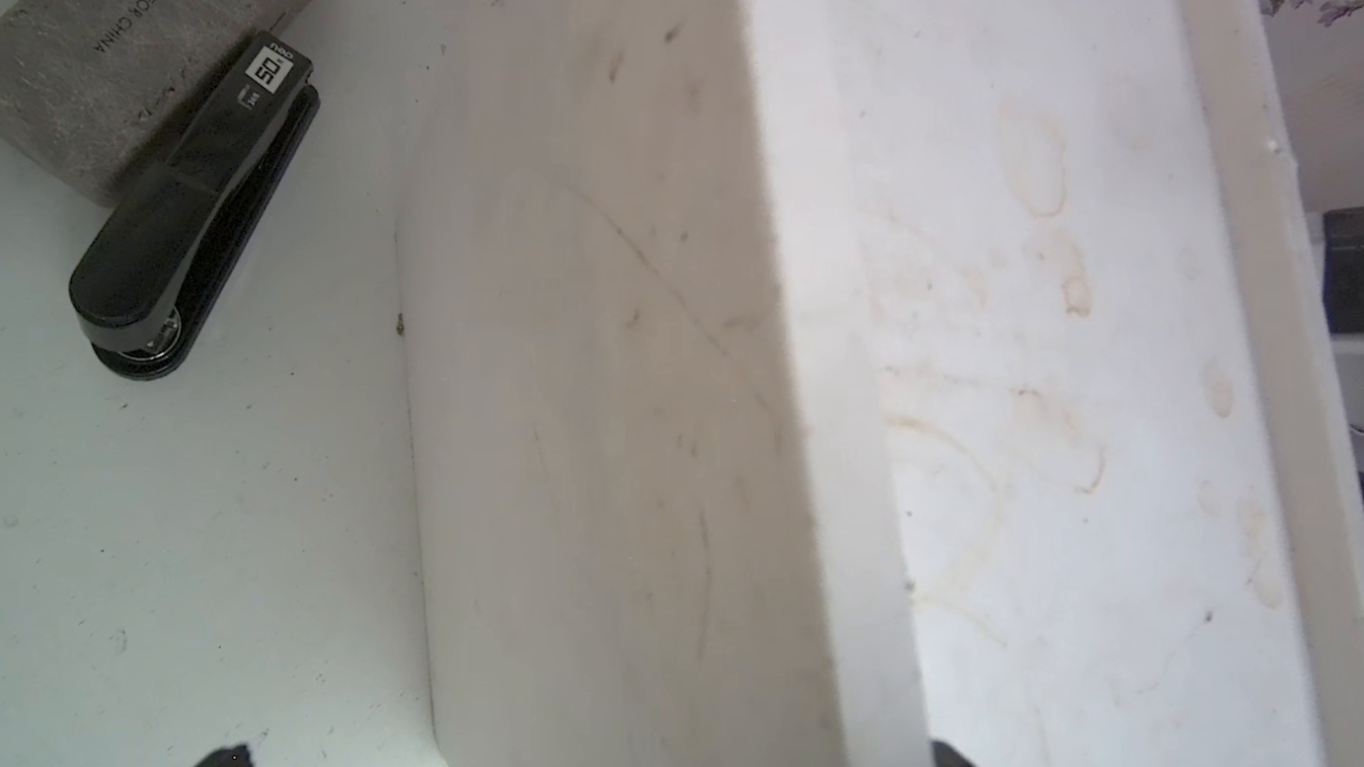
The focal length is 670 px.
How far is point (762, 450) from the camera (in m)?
0.083
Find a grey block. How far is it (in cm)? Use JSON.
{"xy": [92, 69], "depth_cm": 26.8}
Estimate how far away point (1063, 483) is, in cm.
14.2
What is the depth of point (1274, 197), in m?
0.167
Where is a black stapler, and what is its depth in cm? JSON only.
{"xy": [157, 262], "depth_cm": 24.6}
